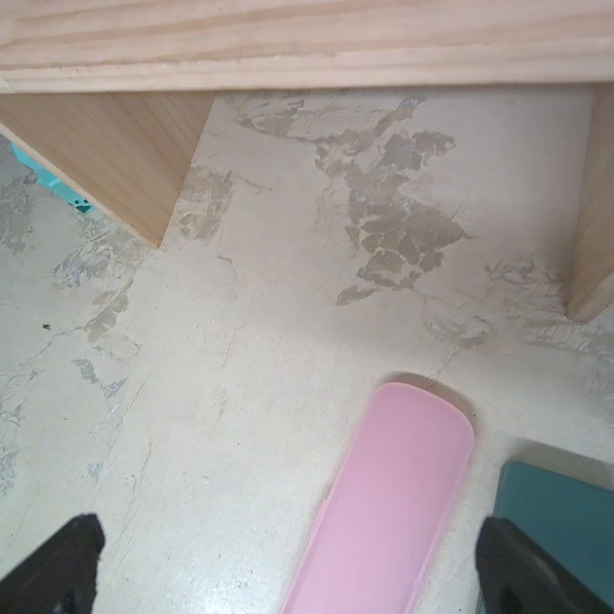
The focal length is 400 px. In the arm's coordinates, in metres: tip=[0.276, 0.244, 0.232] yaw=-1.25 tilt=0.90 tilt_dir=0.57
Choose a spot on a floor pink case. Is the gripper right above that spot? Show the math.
Floor pink case: at (383, 516)
Going straight down, the gripper lands at: (380, 514)
Offset right in the image: about 0.003 m
Offset up in the image: about -0.002 m
Image right, in the arm's axes = (cos(yaw), sin(yaw)) = (cos(-1.25), sin(-1.25)) = (0.315, -0.949)
Image up, in the arm's axes = (-sin(yaw), cos(yaw)) = (0.949, 0.315)
Move = offset right * image right + offset up * image up = 0.003 * (0.315, -0.949) + (-0.002) * (0.949, 0.315) = (-0.001, -0.003) m
New position = tip + move = (0.276, 0.244) + (-0.001, -0.003) = (0.275, 0.241) m
Length of the move = sqrt((-0.001)^2 + (-0.003)^2) = 0.003 m
Lined up (within 0.02 m)? 0.003 < 0.02, so yes
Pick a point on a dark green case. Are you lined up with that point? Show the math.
Dark green case: at (580, 518)
Going straight down, the gripper lands at: (380, 514)
Offset right in the image: about 0.120 m
Offset up in the image: about -0.001 m
Image right, in the arm's axes = (cos(yaw), sin(yaw)) = (cos(-1.25), sin(-1.25)) = (0.315, -0.949)
Image up, in the arm's axes = (-sin(yaw), cos(yaw)) = (0.949, 0.315)
Move = offset right * image right + offset up * image up = 0.120 * (0.315, -0.949) + (-0.001) * (0.949, 0.315) = (0.037, -0.114) m
New position = tip + move = (0.276, 0.244) + (0.037, -0.114) = (0.313, 0.130) m
Length of the move = sqrt(0.037^2 + (-0.114)^2) = 0.120 m
Lined up (within 0.02 m)? 0.120 >= 0.02, so no
